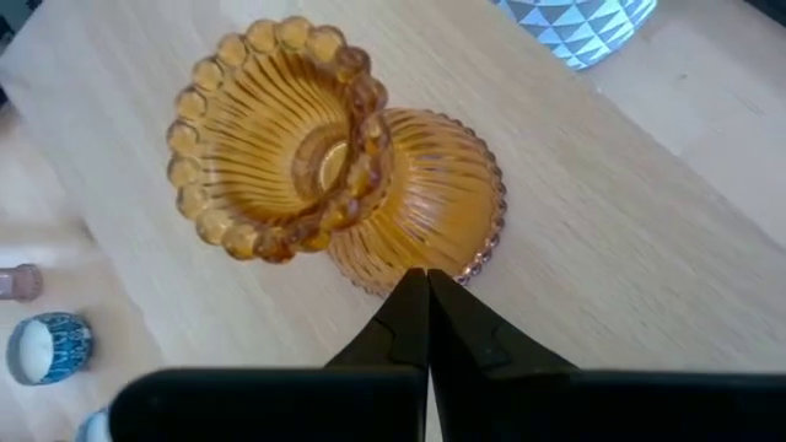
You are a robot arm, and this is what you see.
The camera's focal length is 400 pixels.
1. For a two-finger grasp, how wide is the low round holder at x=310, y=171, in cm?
5.0
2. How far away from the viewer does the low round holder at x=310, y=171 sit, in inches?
4.4
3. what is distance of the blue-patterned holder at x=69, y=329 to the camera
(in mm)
354
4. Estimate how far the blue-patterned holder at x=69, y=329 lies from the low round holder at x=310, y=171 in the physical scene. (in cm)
37.8
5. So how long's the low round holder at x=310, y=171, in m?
0.097
